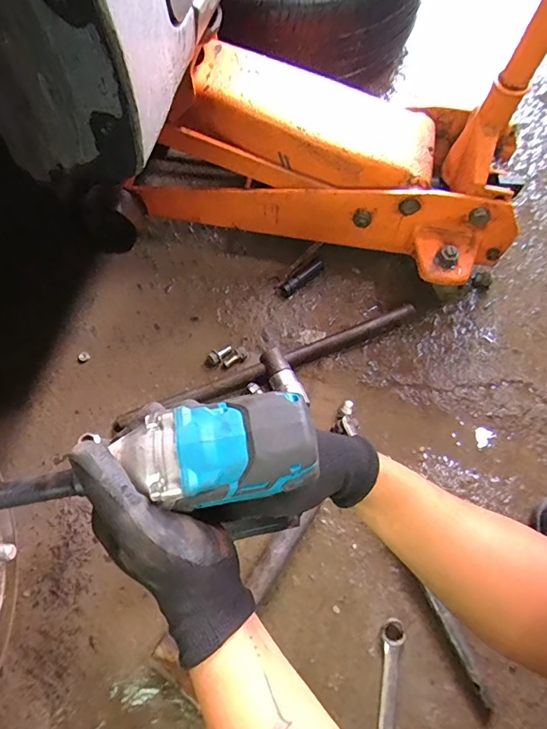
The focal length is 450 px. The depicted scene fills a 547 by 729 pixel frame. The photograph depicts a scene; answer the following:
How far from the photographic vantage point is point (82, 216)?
733mm

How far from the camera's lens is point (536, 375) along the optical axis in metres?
0.660

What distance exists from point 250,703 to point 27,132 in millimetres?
429

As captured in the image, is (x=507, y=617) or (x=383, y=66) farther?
(x=383, y=66)

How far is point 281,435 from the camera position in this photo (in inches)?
10.18

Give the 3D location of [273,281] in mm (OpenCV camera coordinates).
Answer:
(0, -135, 724)

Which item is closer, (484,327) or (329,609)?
(329,609)

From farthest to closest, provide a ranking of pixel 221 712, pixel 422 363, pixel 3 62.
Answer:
pixel 422 363 → pixel 3 62 → pixel 221 712

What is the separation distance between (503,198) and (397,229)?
142 mm

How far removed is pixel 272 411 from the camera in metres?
0.265

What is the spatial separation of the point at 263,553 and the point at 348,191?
482mm

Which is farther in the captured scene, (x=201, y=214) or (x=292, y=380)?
(x=201, y=214)

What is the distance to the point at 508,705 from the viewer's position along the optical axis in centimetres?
50.4

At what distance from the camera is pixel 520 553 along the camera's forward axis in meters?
0.328

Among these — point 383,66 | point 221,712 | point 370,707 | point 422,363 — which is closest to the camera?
point 221,712

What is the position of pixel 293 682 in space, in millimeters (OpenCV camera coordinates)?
(12, 192, 271)

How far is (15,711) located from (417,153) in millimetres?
857

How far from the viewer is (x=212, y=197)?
689 mm

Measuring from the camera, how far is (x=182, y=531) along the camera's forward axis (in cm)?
26.5

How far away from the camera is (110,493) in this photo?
0.818ft

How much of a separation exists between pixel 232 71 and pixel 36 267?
454mm

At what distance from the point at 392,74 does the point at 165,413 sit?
3.026ft

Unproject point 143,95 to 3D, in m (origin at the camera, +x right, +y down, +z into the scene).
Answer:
(-0.091, -0.188, 0.313)
